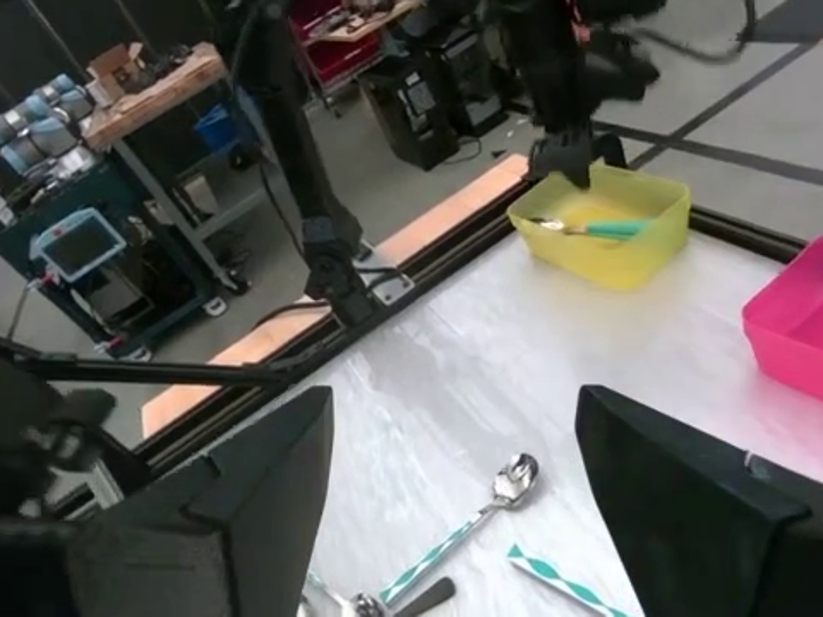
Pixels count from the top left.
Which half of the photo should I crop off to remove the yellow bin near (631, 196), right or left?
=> right
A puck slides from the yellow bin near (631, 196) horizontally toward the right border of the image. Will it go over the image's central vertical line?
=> no
